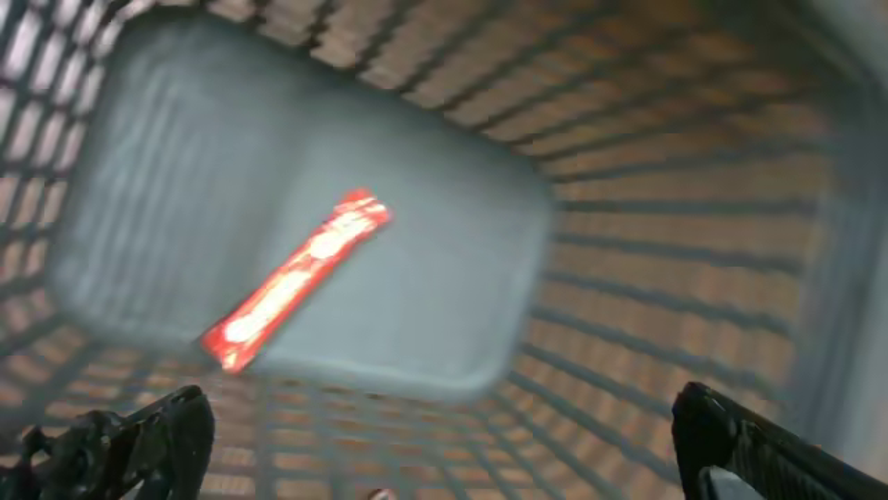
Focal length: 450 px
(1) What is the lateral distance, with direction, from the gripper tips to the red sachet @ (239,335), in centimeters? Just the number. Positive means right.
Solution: -14.7
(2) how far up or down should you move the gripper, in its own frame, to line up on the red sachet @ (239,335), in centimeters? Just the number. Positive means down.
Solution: 12.3
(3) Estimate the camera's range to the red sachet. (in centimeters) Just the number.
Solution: 32.1
